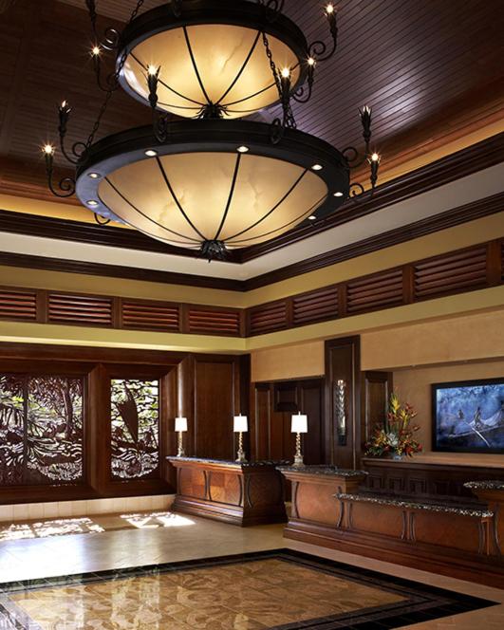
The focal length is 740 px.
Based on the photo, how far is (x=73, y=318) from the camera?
31.4 feet

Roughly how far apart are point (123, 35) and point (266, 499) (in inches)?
255

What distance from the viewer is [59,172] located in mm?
8023

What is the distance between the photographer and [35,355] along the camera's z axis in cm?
978

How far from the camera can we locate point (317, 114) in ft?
22.2

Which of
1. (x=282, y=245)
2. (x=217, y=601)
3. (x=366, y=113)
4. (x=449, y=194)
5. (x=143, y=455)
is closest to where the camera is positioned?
(x=366, y=113)

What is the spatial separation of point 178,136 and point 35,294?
6.22 m

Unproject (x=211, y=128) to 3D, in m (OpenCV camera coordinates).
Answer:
(-0.20, -0.90, 3.60)

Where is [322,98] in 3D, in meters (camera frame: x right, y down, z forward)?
(0.61, -1.90, 6.51)

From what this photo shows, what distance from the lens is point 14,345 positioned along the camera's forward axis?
9641 millimetres

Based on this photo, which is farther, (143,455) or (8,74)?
(143,455)

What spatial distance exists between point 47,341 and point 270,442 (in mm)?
3688

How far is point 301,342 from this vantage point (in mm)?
9938

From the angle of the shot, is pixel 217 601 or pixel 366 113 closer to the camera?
pixel 366 113

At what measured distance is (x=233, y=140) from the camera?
11.8ft

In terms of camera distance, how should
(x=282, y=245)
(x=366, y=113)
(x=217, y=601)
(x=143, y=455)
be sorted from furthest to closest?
1. (x=143, y=455)
2. (x=282, y=245)
3. (x=217, y=601)
4. (x=366, y=113)

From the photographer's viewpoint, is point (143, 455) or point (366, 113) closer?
point (366, 113)

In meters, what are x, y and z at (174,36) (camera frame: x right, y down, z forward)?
(-0.38, -1.35, 3.61)

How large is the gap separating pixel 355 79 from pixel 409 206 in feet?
5.17

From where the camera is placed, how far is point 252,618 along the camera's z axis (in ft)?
16.2

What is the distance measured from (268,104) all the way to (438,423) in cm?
543

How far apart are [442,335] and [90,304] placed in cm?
456

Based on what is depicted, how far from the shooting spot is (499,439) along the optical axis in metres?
7.80
